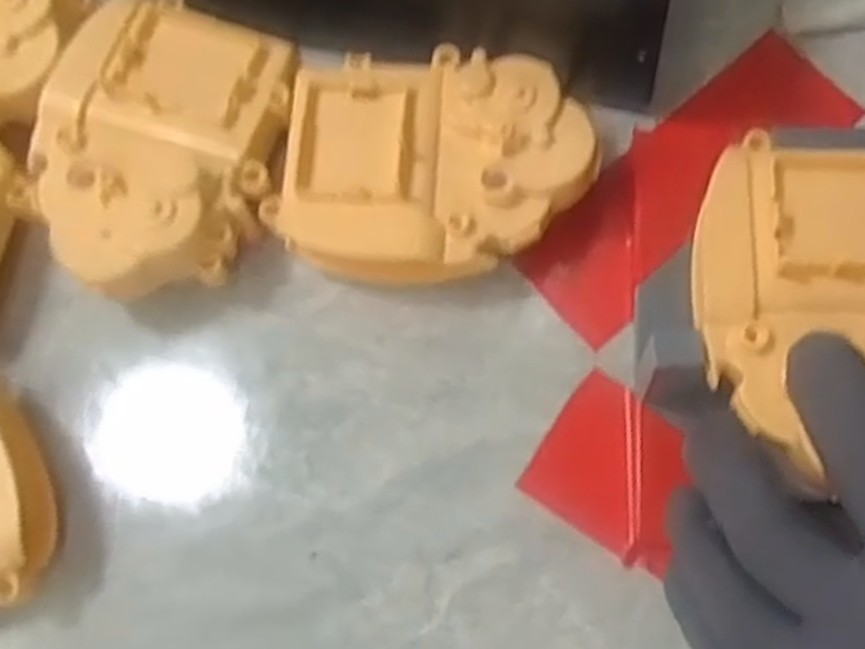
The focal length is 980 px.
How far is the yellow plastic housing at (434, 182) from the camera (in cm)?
31.9
